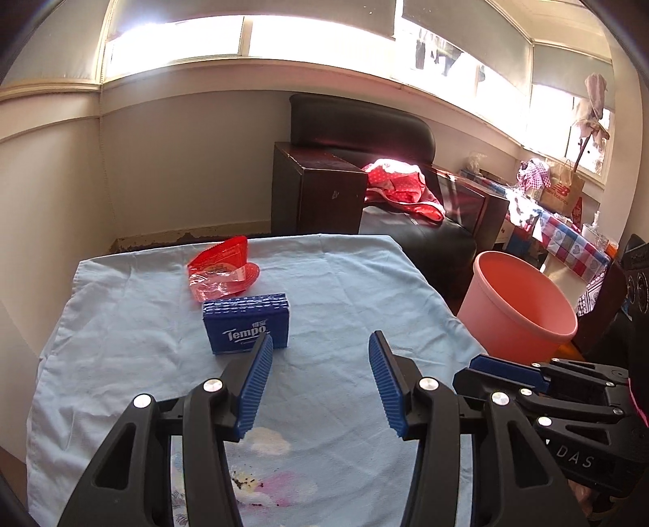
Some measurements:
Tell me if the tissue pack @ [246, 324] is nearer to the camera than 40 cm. yes
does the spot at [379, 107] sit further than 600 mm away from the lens yes
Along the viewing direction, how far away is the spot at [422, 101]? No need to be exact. Relative to the camera, the spot at [422, 101] sits at a depth of 114 cm.
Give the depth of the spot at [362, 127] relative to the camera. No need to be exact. The spot at [362, 127] sits 103 cm from the camera.
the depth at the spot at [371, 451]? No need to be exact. Seen from the camera, the spot at [371, 451] lies at a depth of 15 cm.
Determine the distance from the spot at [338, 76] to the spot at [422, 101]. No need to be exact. A straight line from the spot at [338, 76] to the spot at [422, 101] would be 56 cm long.
